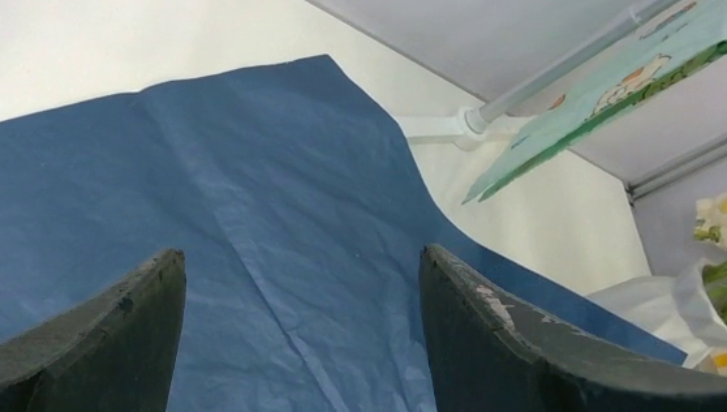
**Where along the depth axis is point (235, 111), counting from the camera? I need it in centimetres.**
55.6cm

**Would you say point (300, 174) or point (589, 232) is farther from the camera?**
point (589, 232)

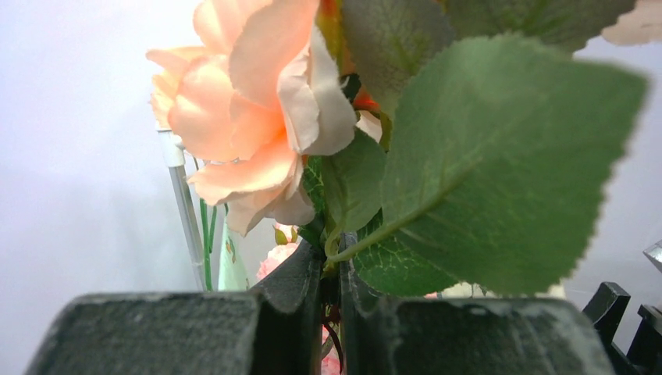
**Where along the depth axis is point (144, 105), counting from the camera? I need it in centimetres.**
58.4cm

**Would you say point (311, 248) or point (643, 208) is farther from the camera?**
point (643, 208)

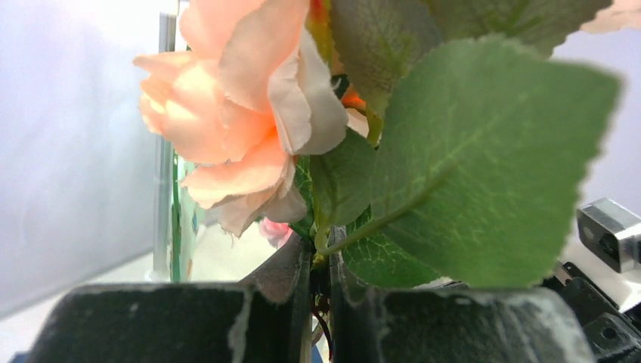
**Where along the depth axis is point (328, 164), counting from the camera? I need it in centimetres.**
9.7cm

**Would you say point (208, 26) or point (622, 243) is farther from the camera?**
point (622, 243)

